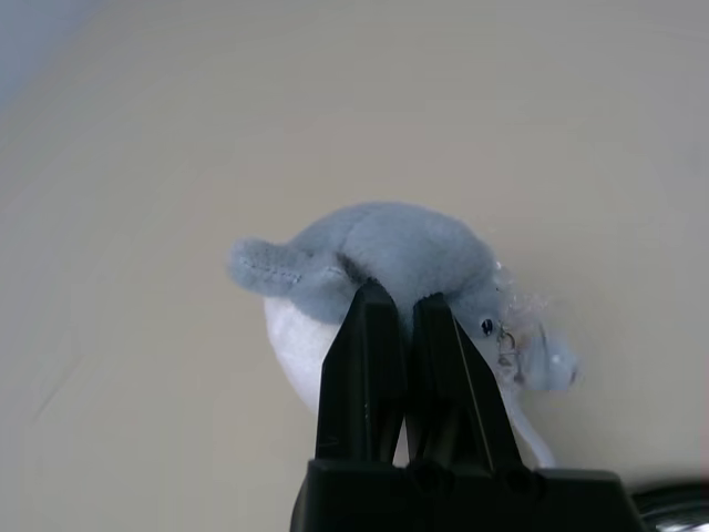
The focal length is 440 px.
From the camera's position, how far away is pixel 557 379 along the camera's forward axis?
18.9 cm

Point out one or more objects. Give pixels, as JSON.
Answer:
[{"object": "small grey-and-white plush toy", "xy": [387, 259]}]

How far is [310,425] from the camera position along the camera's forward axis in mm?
216
